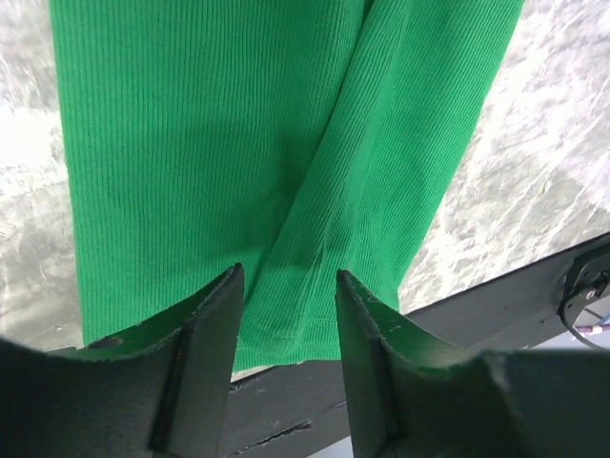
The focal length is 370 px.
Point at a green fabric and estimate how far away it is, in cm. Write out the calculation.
Location: (282, 137)
Edges: (70, 184), (447, 184)
Size in the image = 447 - 70 = 377 px
Physical size ≈ 16.7 cm
Distance from the camera = focal length × physical size / size in the image = 370 × 16.7 / 377 = 16.4 cm
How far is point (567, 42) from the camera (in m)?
0.194
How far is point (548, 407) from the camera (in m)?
0.030
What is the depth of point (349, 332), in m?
0.110
